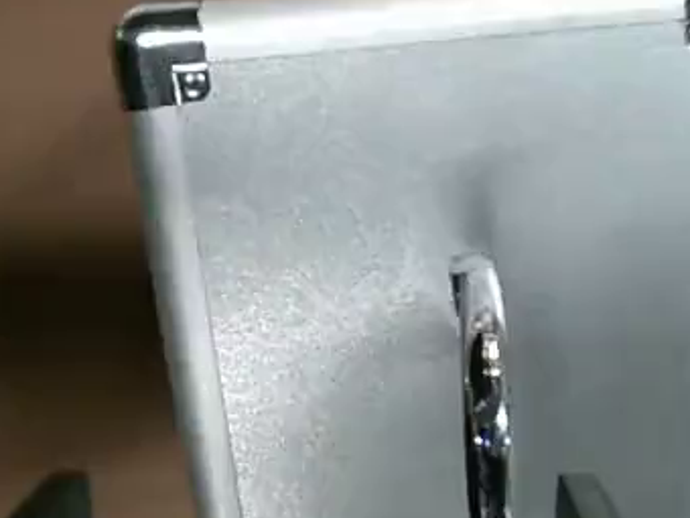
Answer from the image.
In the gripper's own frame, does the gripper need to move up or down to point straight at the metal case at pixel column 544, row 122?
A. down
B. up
B
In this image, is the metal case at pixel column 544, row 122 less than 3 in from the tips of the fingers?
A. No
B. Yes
A
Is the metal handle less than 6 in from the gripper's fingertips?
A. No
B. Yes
B
